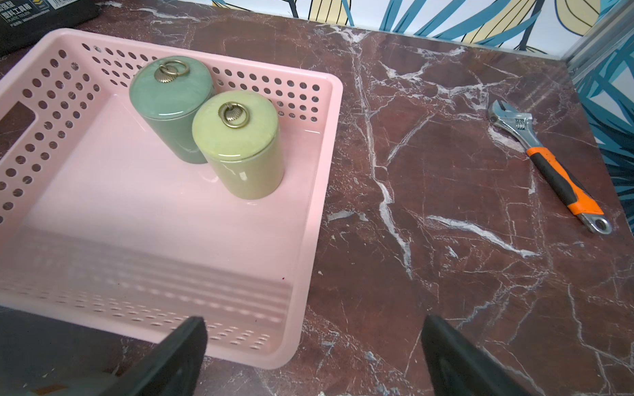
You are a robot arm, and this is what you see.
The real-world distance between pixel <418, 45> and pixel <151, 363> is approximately 50.7 cm.
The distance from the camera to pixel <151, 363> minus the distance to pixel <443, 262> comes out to -19.6 cm.
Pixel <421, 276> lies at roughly 25.6 cm from the camera.
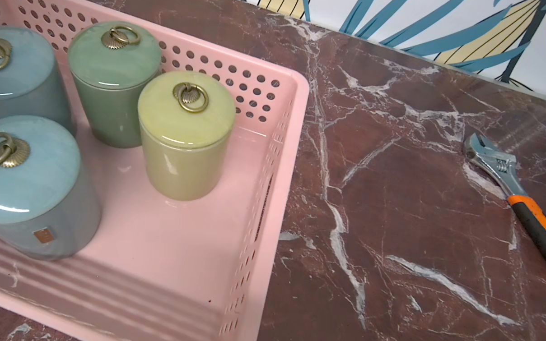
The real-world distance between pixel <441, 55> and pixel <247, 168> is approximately 41.0 cm.
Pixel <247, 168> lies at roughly 33.0 cm from the camera.
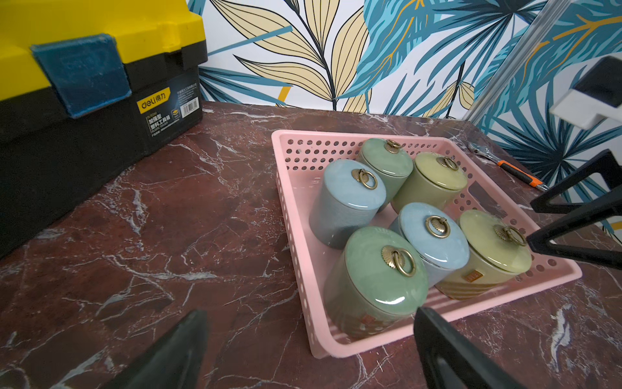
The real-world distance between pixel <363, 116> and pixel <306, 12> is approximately 25.8 cm.
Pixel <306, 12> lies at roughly 43.9 cm from the camera.
